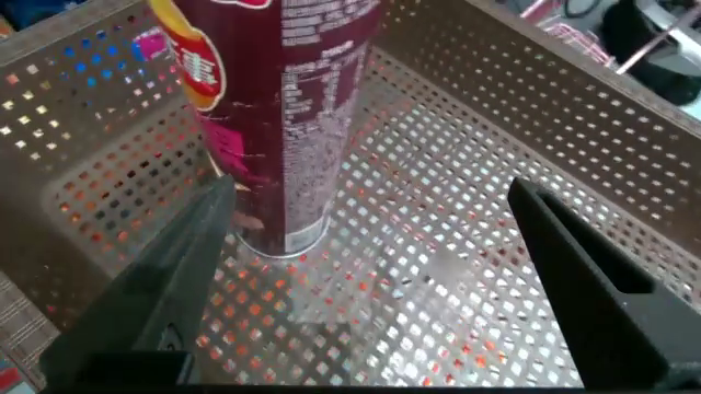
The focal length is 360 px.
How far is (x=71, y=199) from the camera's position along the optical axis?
24.5 centimetres

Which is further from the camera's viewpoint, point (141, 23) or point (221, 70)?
point (141, 23)

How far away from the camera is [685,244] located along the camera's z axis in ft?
0.928

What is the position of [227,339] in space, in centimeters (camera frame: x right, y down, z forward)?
(-7.3, 8.8, 21.9)

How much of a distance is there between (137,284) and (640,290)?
0.357 feet

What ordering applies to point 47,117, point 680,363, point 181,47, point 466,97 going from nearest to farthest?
point 680,363 → point 181,47 → point 47,117 → point 466,97

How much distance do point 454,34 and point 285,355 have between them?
10.75 inches

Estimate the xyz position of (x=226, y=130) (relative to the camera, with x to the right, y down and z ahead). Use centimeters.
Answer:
(-4.5, -2.4, 13.3)

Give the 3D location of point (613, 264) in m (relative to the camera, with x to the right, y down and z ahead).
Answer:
(0.064, 0.016, 0.085)

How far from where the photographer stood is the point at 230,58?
0.104 m

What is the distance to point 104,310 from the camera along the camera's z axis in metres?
0.068

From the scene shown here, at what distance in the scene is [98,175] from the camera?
256mm

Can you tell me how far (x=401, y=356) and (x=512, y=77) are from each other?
0.752ft

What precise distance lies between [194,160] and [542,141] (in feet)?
0.948

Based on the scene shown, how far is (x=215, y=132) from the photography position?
5.46 inches

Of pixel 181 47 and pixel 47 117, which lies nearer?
pixel 181 47

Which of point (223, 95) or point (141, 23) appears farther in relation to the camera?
point (141, 23)

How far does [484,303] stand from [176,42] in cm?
24.6

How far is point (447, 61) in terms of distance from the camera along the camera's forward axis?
1.023ft

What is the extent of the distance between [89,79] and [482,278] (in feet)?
1.000

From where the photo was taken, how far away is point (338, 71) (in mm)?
117

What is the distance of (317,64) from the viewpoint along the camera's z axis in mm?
109

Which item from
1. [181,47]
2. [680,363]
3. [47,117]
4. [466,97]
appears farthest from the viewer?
[466,97]
